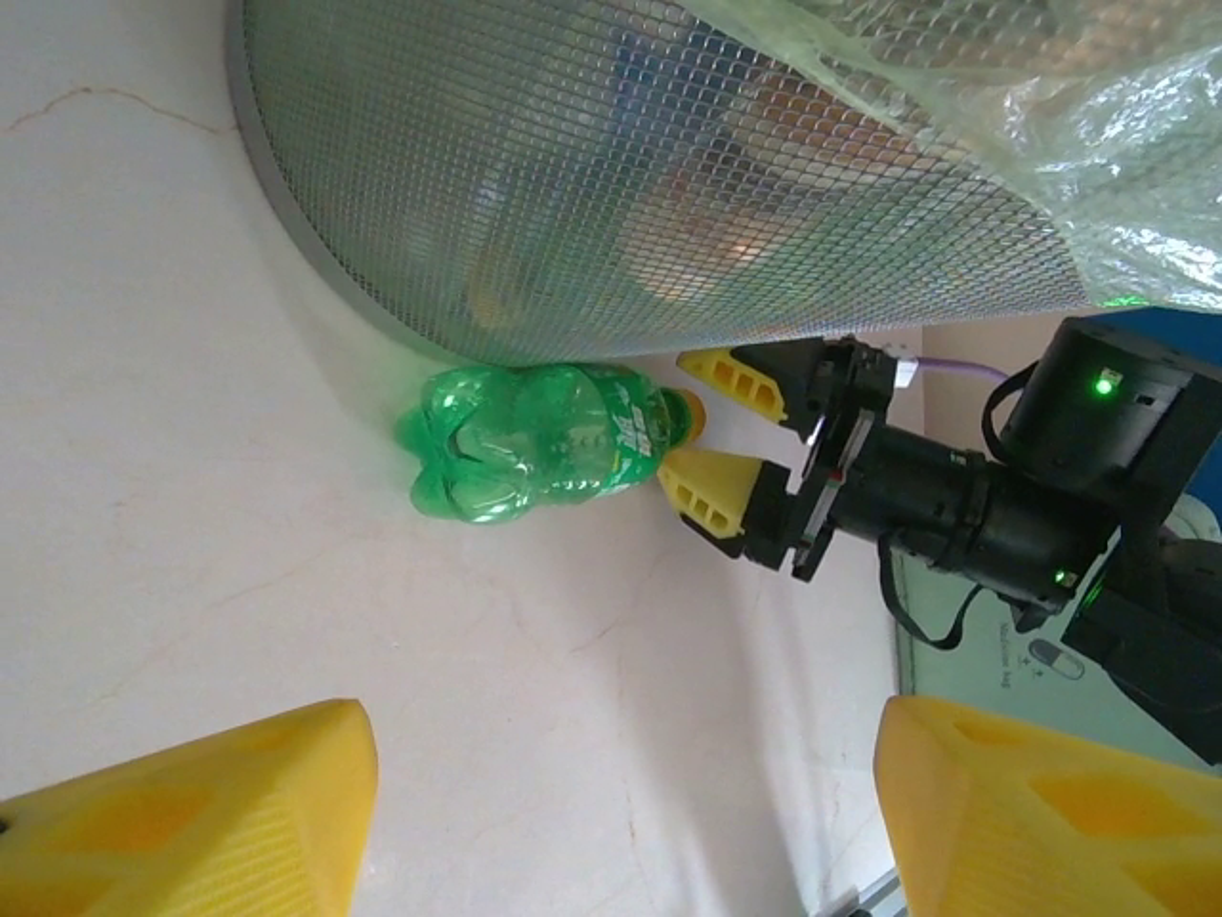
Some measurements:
Q1. How far should the jaws open to grab the green bottle?
A. 123 mm
B. 58 mm
A1. B.

Q2. please estimate depth for the green bottle
A. 290 mm
B. 506 mm
A2. A.

